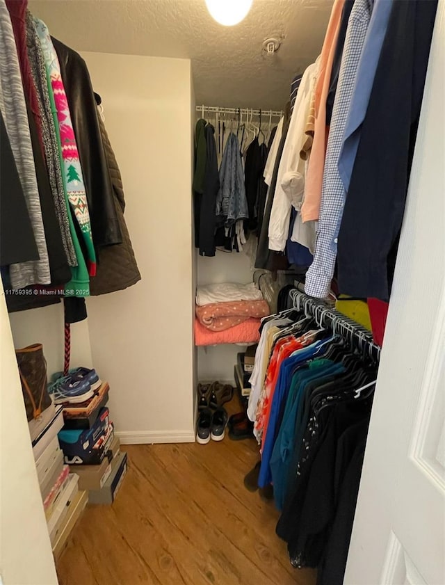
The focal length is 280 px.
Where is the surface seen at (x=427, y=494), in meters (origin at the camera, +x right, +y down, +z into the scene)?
(0.35, 0.34, 0.48)

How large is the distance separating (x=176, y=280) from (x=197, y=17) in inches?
45.1

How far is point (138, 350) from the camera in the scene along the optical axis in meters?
1.70

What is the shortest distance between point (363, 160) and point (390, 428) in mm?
533

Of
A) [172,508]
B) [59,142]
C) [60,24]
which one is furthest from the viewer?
[172,508]

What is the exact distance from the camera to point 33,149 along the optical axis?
69cm

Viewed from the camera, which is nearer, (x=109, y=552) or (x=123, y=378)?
(x=109, y=552)

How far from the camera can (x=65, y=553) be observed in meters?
1.20

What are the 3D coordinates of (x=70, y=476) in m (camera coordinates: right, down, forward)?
(-0.71, 0.86, 1.32)

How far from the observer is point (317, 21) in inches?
44.7

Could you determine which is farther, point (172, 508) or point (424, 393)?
point (172, 508)

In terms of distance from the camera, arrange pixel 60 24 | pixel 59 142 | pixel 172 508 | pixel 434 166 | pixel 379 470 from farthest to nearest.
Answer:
pixel 172 508
pixel 60 24
pixel 59 142
pixel 379 470
pixel 434 166

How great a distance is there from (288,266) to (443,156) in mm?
979

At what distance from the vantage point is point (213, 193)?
162 centimetres

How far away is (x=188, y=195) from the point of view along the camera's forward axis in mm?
1523

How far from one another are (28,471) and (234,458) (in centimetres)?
133

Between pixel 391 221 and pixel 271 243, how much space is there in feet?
1.81

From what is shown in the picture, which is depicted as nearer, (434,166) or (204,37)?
(434,166)

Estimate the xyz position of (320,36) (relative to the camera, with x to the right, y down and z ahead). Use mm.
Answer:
(418, -1094, 1213)

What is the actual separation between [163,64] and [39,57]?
846 mm

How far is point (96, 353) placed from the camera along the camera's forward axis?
1.68 metres

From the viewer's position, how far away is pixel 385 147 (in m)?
0.53

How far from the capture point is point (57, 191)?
0.78m
